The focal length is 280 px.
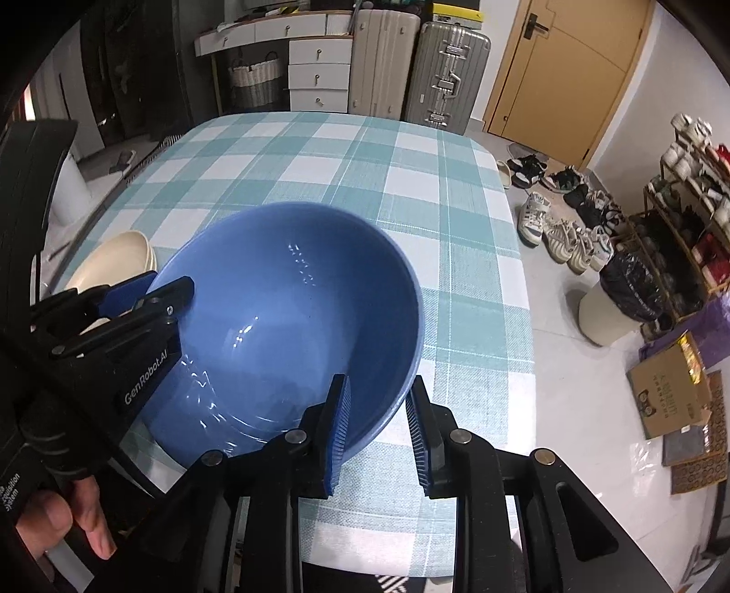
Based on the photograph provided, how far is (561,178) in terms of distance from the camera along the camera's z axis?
4.117 feet

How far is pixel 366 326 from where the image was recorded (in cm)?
19.5

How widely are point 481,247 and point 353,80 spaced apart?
137.3cm

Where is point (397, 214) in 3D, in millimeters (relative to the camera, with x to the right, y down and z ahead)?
(25, -127, 335)

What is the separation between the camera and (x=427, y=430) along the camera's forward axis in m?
0.082

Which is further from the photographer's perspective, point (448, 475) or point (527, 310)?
point (527, 310)

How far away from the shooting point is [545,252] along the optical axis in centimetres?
100.3

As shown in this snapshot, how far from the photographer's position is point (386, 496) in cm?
18.4

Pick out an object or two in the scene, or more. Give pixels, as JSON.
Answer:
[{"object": "cardboard box", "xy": [670, 392]}]

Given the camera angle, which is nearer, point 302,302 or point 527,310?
point 302,302

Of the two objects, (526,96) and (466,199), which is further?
(526,96)

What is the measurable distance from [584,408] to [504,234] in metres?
0.737

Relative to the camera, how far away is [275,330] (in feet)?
0.689

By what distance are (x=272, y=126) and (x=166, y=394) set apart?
539 mm

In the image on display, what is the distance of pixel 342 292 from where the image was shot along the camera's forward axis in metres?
0.206

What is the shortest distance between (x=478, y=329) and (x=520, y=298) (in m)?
0.076

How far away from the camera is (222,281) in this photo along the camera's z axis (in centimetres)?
18.6

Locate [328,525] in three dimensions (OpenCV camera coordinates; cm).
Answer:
(-3.7, 15.9, 16.7)
